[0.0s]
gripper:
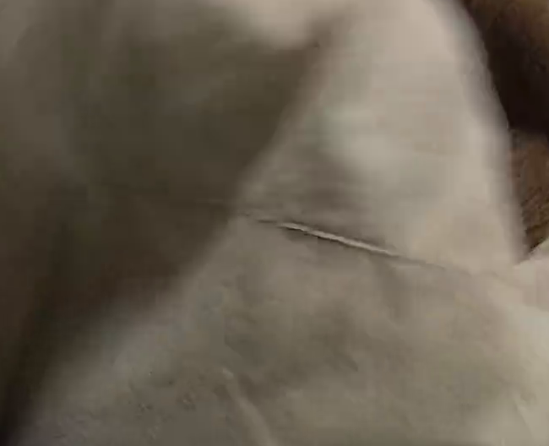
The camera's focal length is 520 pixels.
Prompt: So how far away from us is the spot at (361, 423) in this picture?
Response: 7.4 centimeters.

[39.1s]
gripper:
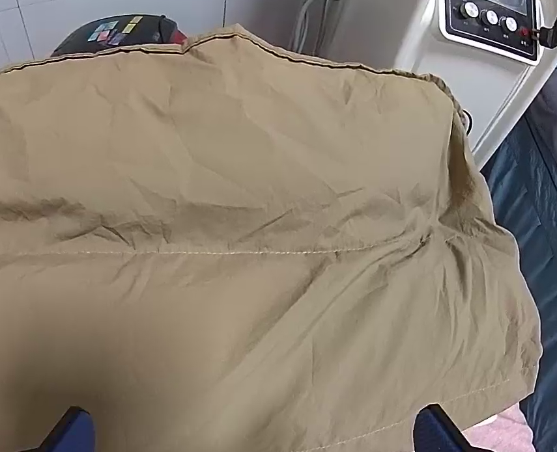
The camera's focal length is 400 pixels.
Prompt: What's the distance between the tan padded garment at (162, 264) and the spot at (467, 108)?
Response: 61.4 centimeters.

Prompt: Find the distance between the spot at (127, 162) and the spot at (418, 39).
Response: 45.9 centimeters.

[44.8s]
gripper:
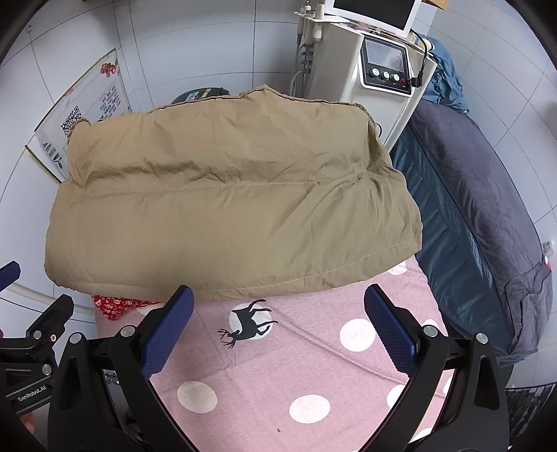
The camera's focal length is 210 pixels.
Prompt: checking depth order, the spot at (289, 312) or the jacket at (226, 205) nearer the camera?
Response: The jacket at (226, 205).

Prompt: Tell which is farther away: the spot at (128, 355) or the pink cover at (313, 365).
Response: The pink cover at (313, 365).

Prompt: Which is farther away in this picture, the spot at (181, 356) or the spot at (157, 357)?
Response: The spot at (181, 356).

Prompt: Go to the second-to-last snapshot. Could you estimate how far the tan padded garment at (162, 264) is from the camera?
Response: 18.9 centimeters.

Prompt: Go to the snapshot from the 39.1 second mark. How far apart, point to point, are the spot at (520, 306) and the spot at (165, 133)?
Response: 24.4 centimeters.

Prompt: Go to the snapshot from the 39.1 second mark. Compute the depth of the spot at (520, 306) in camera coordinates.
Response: 23.3 centimeters.

